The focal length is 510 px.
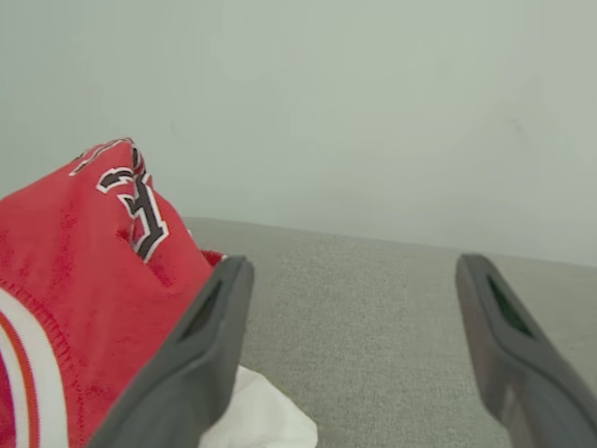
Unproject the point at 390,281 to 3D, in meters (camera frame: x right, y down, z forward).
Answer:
(0.071, 0.044, 0.382)

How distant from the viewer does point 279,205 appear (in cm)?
67.7

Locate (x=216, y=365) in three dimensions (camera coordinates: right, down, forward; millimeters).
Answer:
(-13, 23, 82)

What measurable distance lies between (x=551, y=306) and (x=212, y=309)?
0.337 m

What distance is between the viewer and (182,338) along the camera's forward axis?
86 mm

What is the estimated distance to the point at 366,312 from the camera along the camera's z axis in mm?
339

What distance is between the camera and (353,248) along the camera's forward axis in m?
0.432

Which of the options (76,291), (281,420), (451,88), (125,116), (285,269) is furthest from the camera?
(125,116)

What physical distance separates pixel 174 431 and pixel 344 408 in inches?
8.13

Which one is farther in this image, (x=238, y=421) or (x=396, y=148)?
(x=396, y=148)

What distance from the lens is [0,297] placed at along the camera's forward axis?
0.677ft

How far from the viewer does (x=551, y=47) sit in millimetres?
551

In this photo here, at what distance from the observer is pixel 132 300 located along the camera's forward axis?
19.3cm

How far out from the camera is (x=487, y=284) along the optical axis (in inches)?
3.55

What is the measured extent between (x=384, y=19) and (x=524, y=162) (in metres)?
0.243

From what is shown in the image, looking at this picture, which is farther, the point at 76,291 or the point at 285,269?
the point at 285,269

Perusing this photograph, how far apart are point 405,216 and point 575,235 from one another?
0.224m

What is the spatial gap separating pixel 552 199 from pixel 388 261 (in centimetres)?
32.9

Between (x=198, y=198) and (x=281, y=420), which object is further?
(x=198, y=198)

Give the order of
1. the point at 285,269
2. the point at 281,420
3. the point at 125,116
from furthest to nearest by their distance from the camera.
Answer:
the point at 125,116 → the point at 285,269 → the point at 281,420

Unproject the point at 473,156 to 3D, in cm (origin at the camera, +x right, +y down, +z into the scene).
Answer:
(21.8, -8.4, 61.1)

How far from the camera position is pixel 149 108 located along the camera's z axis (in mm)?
656

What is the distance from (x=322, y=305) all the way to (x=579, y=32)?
0.448 m
